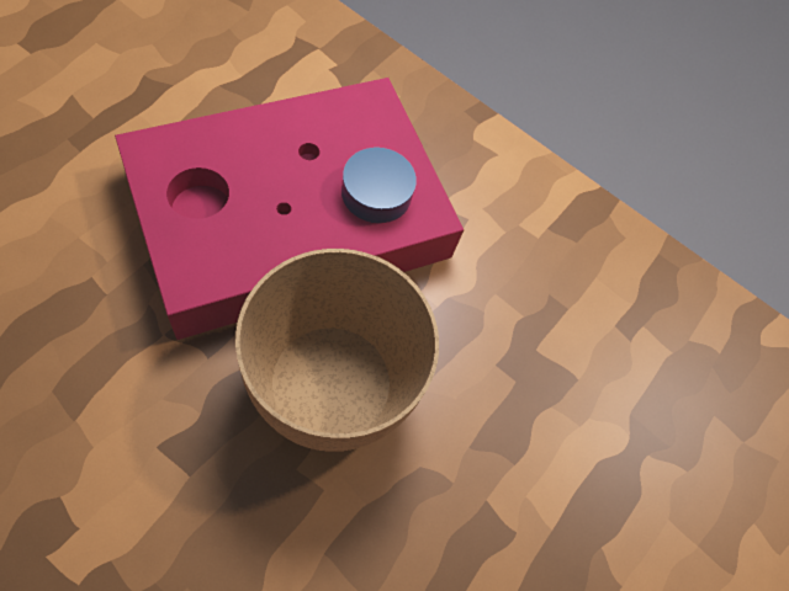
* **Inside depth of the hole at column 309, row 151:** 0.011 m
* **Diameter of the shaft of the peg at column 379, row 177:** 0.043 m
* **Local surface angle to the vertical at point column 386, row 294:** 6 deg
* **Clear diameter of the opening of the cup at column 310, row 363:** 0.095 m
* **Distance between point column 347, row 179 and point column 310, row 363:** 0.110 m
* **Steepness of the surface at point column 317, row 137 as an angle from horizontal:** 1 deg
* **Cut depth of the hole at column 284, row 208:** 0.011 m
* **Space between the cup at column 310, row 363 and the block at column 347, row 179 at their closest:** 0.007 m
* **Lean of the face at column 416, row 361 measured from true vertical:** 11 deg
